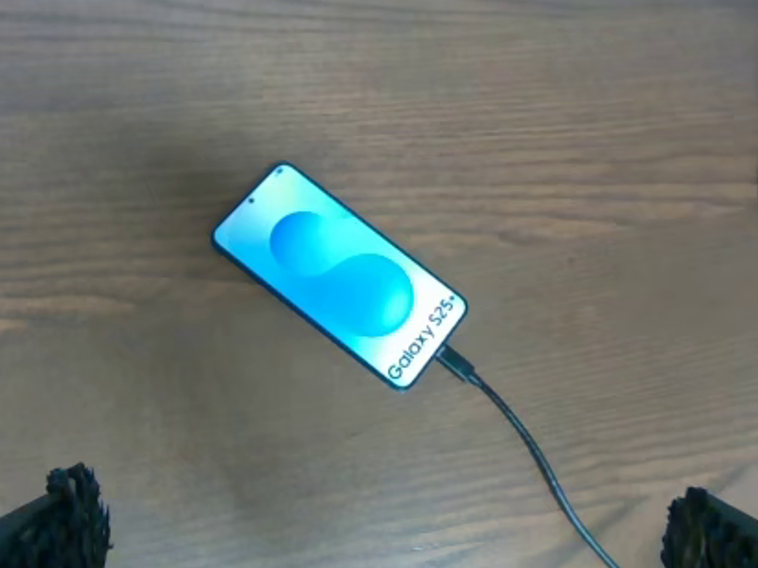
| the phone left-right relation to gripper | Left. |
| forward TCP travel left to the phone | 0.276 meters. |
